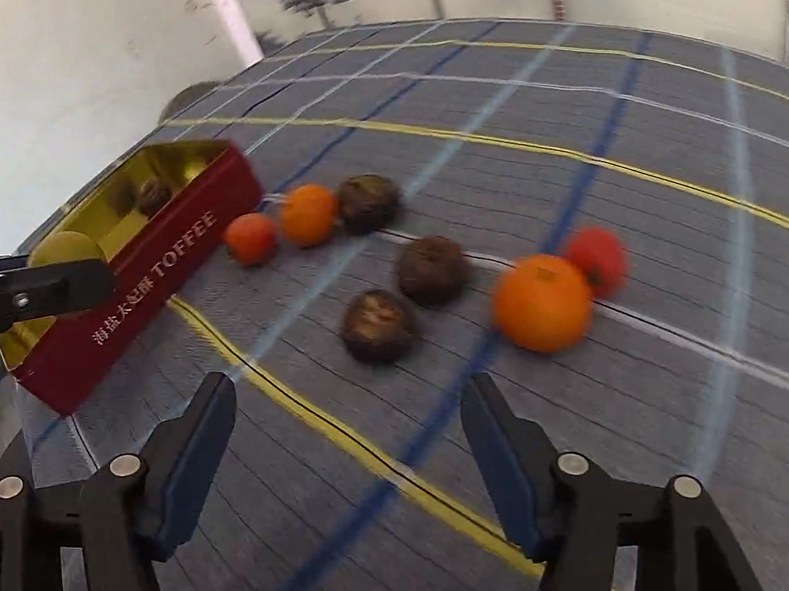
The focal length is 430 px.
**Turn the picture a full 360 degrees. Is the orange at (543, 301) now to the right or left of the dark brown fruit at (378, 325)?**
Right.

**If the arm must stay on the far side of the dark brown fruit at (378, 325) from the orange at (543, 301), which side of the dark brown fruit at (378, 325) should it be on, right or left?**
Left.

